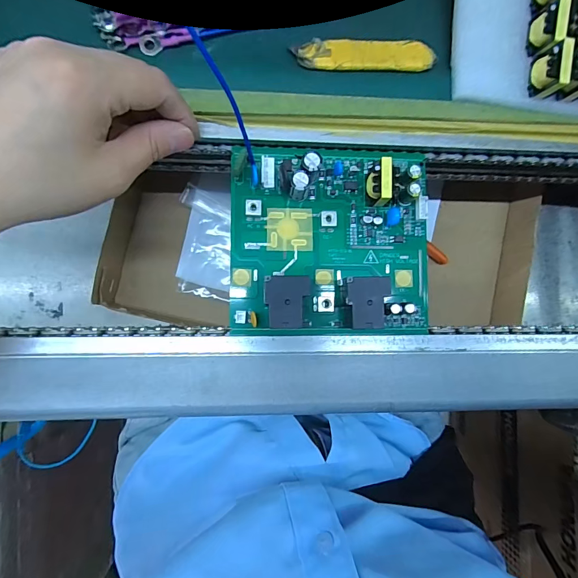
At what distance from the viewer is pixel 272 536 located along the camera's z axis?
0.211 meters

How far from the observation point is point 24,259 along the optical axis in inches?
12.64

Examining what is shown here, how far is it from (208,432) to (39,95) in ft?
0.966

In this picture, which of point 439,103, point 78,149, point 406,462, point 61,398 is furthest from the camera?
point 406,462

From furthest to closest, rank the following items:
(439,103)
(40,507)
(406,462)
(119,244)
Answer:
1. (40,507)
2. (406,462)
3. (119,244)
4. (439,103)

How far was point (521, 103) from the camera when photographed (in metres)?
0.230

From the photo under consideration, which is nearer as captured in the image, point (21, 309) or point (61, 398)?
point (61, 398)

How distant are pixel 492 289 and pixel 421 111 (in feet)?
0.648

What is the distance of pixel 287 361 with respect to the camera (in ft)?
0.708

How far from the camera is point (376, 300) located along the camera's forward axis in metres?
0.214

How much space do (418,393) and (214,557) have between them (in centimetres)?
15.0

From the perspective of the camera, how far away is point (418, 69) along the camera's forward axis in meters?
0.231

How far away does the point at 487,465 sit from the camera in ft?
1.941

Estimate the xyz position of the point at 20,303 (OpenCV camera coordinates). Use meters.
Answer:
(-0.237, 0.013, 0.314)

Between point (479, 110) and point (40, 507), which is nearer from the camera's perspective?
point (479, 110)

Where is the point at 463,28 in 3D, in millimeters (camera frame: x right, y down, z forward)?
(111, -165, 226)

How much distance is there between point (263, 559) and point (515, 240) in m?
0.333

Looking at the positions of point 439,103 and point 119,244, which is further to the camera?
point 119,244

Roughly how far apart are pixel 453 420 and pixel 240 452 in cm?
53.3

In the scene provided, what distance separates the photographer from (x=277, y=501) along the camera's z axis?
23.2 cm

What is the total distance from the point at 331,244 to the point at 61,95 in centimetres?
15.8

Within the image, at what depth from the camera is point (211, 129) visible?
0.227 m

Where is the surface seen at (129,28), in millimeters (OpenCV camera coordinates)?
(-98, -160, 219)
